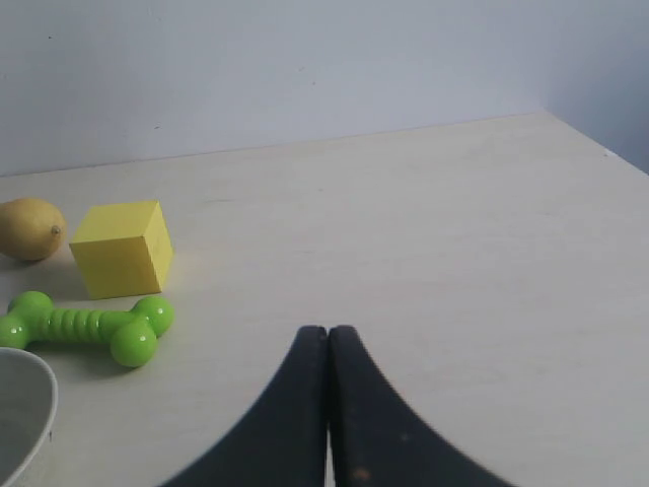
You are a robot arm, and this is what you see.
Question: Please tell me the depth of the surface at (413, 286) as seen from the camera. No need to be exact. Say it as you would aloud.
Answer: Four hundred seven millimetres

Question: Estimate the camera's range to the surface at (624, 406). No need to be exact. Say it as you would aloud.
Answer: Three hundred millimetres

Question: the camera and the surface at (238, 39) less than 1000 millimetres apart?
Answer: Yep

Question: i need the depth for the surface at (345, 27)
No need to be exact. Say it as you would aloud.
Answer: Six hundred twenty-four millimetres

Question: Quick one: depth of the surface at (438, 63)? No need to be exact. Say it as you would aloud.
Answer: Six hundred sixty millimetres

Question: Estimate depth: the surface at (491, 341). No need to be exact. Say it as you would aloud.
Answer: Three hundred fifty millimetres

